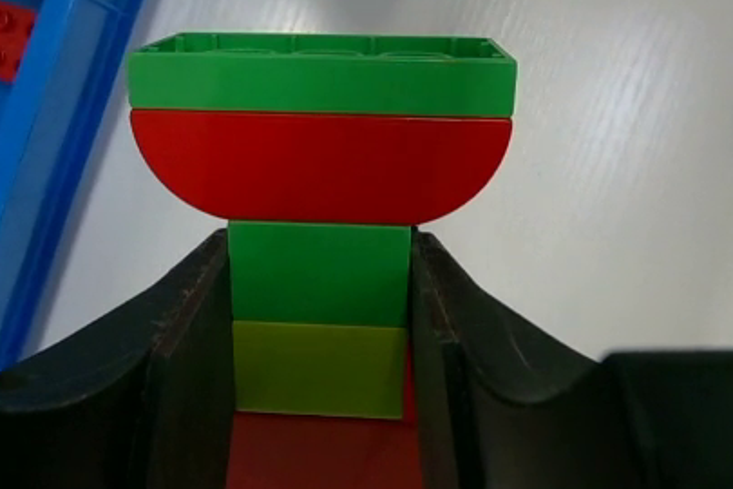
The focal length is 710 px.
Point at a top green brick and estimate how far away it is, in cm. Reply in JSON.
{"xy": [431, 76], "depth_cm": 11.4}
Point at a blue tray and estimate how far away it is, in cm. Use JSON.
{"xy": [13, 143], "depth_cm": 23.8}
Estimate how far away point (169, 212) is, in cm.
32.3
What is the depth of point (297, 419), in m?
0.131
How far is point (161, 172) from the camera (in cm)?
12.0
